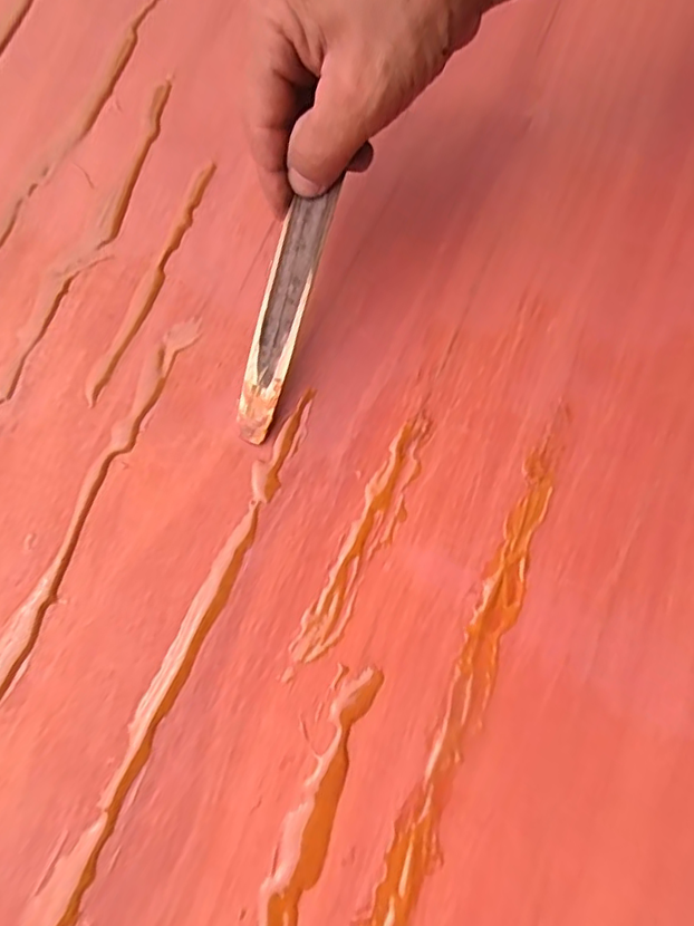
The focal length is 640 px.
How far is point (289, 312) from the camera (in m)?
0.320
